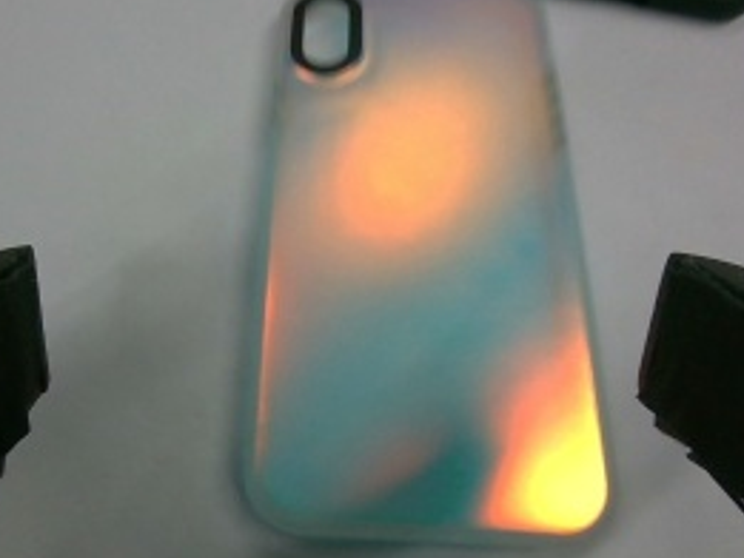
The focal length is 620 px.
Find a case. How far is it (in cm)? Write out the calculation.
Position in the image: (423, 263)
Opposite edges: (255, 264), (580, 264)
Span in pixels = 580 − 255 = 325 px
Real span ≈ 8.0 cm
Depth = focal length × real span / span in pixels = 620 × 8.0 / 325 = 15.3 cm
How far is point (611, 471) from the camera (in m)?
0.132
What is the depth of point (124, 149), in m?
0.171
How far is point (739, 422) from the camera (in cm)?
7.5
